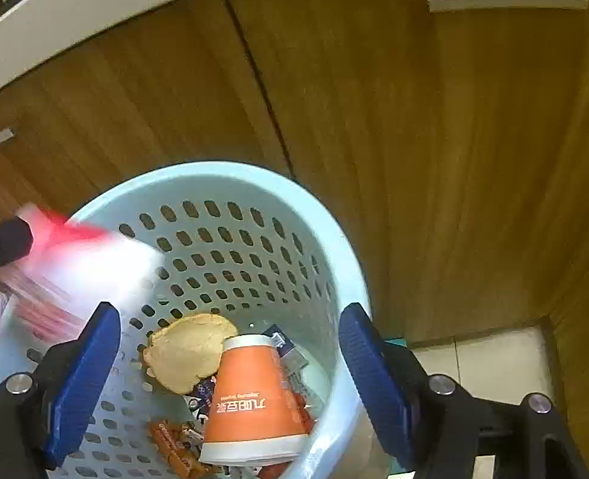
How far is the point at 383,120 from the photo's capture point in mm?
280

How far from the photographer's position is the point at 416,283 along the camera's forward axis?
49.5 cm

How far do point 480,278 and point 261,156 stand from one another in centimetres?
37.3

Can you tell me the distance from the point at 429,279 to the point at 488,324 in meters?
0.28

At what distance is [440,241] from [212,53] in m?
0.32

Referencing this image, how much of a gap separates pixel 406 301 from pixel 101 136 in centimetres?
46.2

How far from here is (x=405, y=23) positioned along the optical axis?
210 millimetres

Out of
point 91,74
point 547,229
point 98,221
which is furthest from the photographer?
point 547,229

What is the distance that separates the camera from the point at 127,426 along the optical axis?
300 millimetres

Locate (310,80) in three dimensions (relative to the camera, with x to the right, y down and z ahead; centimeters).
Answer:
(1.4, -11.4, 25.1)

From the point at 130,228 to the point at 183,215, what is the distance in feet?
0.16

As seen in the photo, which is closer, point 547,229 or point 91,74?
point 91,74

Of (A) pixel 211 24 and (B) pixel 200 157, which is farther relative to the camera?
(B) pixel 200 157

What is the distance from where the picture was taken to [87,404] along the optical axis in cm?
7.8

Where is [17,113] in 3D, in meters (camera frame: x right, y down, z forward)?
(-0.245, -0.113, 0.249)

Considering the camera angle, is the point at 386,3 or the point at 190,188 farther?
the point at 190,188

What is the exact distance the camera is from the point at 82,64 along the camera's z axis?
22.2 cm

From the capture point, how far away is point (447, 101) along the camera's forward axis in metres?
0.26

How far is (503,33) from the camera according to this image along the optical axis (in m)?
0.21

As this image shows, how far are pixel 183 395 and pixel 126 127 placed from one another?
0.28 meters

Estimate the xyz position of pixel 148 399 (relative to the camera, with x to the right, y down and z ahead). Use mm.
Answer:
(-149, 174, 346)

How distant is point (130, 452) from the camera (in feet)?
0.90

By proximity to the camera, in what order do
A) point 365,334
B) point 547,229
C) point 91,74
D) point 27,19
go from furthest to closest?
1. point 547,229
2. point 91,74
3. point 27,19
4. point 365,334
